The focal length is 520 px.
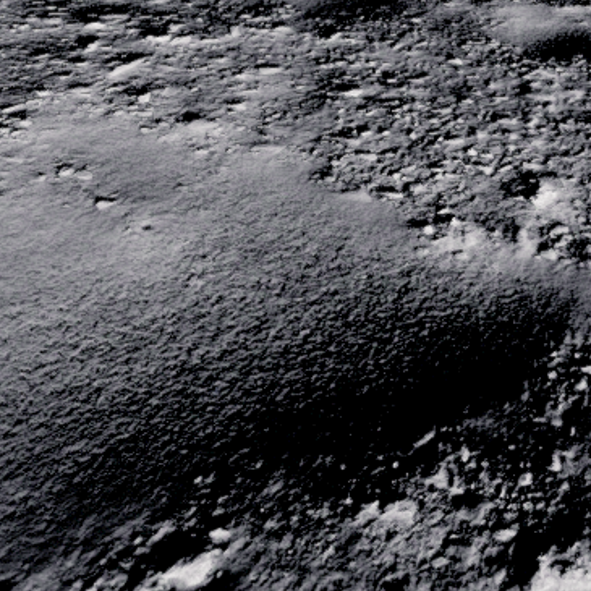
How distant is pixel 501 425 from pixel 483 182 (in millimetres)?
877

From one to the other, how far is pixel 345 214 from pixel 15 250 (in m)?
0.83

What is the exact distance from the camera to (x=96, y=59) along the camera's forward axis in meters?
2.09

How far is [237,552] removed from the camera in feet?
2.84

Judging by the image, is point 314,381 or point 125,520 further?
point 314,381

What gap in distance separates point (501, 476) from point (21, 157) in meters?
1.55

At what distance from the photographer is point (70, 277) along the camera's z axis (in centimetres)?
128

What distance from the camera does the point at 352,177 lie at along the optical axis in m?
1.59

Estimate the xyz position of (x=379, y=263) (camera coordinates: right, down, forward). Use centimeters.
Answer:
(22, -9, 133)

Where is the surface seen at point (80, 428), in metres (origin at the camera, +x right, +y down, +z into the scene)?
(-0.39, 0.24, 1.02)

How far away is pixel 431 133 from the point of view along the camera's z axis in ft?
5.88

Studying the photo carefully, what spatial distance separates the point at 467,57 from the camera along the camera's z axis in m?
2.28

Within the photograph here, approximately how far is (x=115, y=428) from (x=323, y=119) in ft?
4.19

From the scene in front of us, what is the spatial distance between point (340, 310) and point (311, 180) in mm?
528

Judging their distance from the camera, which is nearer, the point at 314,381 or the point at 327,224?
the point at 314,381

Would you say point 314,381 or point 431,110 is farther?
point 431,110

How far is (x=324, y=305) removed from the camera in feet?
4.03

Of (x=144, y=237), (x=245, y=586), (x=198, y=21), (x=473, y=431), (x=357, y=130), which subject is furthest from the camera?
(x=198, y=21)

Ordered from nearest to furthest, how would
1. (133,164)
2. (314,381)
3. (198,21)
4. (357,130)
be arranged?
(314,381), (133,164), (357,130), (198,21)

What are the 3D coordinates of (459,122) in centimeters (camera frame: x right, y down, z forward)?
(62, -65, 186)

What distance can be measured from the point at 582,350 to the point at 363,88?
136cm

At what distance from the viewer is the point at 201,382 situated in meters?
1.08

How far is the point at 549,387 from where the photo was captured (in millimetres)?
1069
